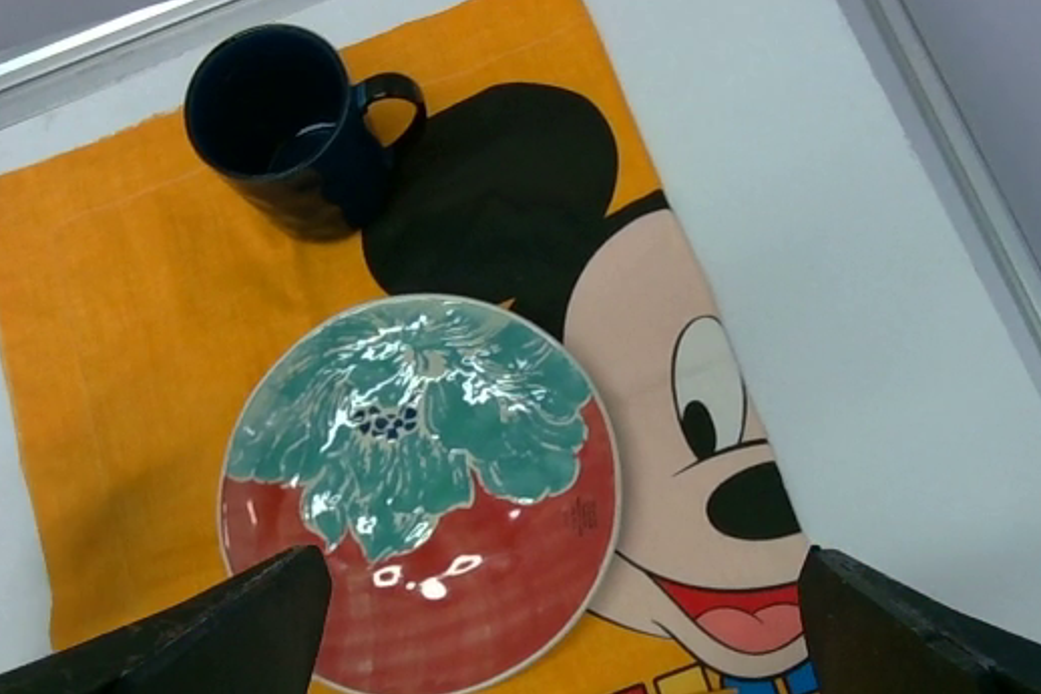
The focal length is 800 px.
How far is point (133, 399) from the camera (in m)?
0.471
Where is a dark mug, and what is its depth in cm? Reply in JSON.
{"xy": [294, 125], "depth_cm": 47.7}
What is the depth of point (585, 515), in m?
0.414
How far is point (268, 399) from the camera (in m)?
0.440
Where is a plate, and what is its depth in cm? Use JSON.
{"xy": [425, 580], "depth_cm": 42.4}
